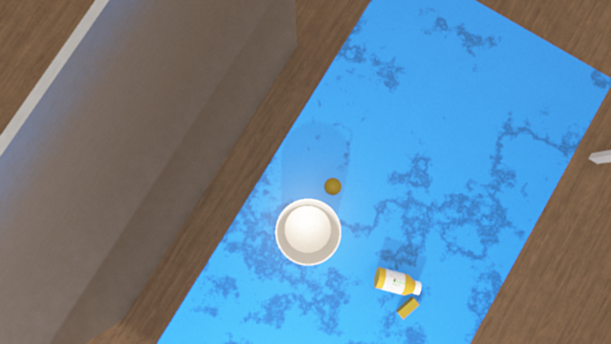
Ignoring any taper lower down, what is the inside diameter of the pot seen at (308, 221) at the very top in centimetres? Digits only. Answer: 14.1
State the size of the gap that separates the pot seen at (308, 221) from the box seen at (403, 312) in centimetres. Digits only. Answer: 22.0
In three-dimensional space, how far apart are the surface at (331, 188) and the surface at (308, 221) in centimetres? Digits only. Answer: 10.2
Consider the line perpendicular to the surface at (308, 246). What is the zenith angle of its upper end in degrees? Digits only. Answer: 0
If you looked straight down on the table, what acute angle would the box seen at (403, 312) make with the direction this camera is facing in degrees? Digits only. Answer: 46
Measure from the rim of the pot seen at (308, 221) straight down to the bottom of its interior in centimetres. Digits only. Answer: 8.1
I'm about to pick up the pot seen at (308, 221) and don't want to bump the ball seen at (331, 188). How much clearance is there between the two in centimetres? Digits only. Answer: 3.4
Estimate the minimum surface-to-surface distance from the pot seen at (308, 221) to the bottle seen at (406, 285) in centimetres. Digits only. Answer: 12.2
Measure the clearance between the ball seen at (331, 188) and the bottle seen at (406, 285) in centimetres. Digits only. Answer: 19.9
